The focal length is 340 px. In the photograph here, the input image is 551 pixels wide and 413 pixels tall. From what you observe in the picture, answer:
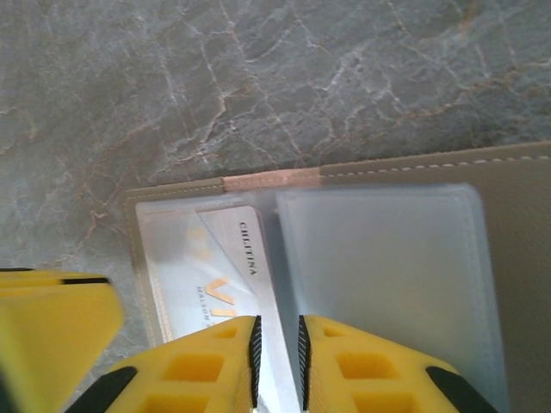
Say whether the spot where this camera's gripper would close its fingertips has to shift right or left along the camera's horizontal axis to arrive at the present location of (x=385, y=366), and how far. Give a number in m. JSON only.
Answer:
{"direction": "right", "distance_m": 0.022}

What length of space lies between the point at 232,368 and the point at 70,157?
164 millimetres

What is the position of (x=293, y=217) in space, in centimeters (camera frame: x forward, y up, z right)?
(10.8, -0.4, 0.5)

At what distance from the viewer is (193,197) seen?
0.452 feet

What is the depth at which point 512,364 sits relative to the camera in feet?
0.28

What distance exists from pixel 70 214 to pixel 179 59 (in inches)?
4.67

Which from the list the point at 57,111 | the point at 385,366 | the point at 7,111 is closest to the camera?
the point at 385,366

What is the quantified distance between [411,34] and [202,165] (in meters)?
0.08

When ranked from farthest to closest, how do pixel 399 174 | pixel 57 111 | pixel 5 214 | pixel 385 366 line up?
1. pixel 5 214
2. pixel 57 111
3. pixel 399 174
4. pixel 385 366

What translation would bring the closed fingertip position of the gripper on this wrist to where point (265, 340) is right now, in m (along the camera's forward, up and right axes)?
(0.023, -0.012, -0.005)

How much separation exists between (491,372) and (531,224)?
40 millimetres

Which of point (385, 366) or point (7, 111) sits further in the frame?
point (7, 111)

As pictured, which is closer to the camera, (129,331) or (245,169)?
(245,169)

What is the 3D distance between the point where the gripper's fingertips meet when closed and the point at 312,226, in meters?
0.03

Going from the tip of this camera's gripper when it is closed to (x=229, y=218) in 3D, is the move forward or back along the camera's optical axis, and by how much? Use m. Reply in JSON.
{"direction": "forward", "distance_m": 0.020}

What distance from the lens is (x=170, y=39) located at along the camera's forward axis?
128 mm

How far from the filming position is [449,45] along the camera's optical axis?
0.273ft

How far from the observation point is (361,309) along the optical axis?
10.0 cm

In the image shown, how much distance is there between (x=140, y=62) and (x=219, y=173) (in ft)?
0.20

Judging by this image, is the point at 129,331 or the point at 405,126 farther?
the point at 129,331

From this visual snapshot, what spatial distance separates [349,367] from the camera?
7.1cm

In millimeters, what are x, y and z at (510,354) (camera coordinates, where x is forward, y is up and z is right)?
(84, -38, 58)

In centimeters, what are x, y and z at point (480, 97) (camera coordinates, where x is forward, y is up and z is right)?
(8.2, 2.6, 5.0)

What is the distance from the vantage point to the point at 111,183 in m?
0.16

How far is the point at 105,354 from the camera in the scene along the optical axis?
201 millimetres

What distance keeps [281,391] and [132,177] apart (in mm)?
111

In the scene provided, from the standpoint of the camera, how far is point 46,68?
173 mm
